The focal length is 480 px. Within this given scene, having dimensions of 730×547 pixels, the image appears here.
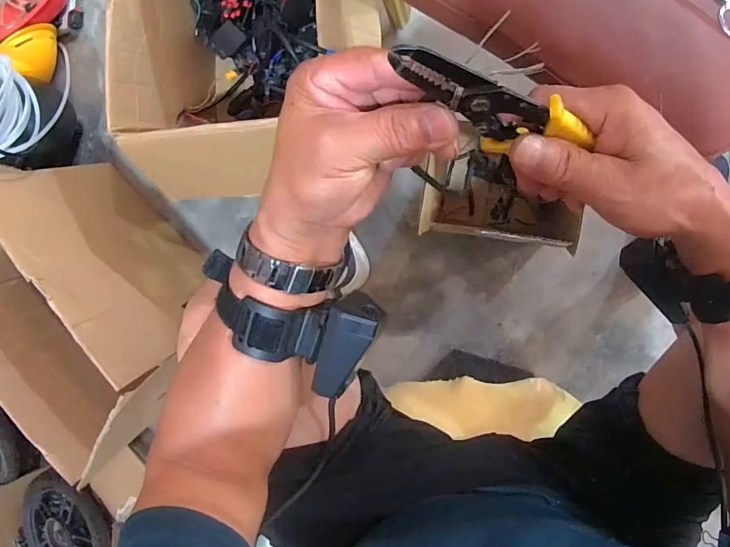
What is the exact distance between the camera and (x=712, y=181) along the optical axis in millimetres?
197

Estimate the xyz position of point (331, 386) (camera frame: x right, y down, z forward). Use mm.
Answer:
(-22, 74, 307)

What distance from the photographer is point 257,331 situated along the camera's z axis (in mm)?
284

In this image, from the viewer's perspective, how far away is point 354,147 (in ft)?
0.719

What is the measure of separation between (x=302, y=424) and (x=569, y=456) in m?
0.271

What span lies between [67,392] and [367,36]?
31.55 inches

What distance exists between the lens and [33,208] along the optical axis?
611 millimetres

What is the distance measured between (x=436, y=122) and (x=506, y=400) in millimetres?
440

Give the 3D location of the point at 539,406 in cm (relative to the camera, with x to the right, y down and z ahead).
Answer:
(21.8, 17.4, 56.4)

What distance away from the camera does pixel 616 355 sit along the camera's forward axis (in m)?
0.784

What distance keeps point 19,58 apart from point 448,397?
3.415 ft

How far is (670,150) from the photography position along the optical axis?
0.198m

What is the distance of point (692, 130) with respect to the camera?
27.0cm

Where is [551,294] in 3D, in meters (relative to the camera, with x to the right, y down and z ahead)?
(0.318, 0.040, 0.772)

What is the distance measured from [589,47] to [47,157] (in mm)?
968

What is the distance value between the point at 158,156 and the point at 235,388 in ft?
1.316

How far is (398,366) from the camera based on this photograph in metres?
0.883

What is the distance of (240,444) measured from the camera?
0.983ft
